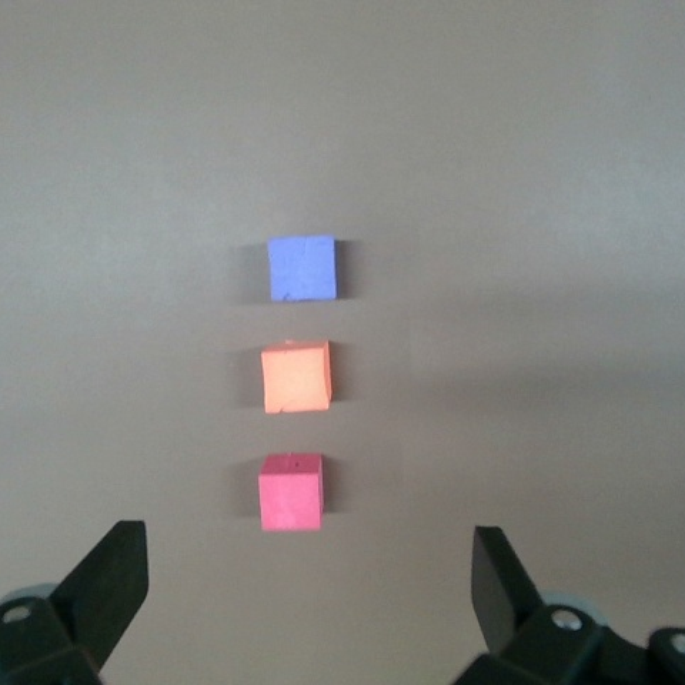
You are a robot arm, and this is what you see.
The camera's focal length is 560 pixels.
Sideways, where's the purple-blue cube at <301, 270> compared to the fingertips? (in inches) The left/right gap between the gripper fingers and the purple-blue cube at <301, 270> measures 1.2in left.
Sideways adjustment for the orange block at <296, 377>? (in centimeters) The TCP must translate sideways to align with the orange block at <296, 377>, by 3.8cm left.
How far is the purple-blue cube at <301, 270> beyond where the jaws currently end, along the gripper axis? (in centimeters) Ignoring sideways offset, the purple-blue cube at <301, 270> is ahead of the fingertips along the gripper's pointing direction by 36.1cm.
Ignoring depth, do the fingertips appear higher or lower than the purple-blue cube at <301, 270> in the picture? In the picture, the fingertips appear lower than the purple-blue cube at <301, 270>.
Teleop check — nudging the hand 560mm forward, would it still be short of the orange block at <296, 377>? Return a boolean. False
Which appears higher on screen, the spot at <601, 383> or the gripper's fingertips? The spot at <601, 383> is higher in the image.
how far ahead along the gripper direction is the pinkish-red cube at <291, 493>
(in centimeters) To be level with the pinkish-red cube at <291, 493>, the gripper must still advance 37.5cm.
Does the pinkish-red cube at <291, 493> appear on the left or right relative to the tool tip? For alignment with the pinkish-red cube at <291, 493>, the direction of travel is left.
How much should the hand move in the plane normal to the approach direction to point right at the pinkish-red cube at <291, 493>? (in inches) To center the pinkish-red cube at <291, 493> on the tool axis, the gripper moves 1.7in left and 4.5in down.
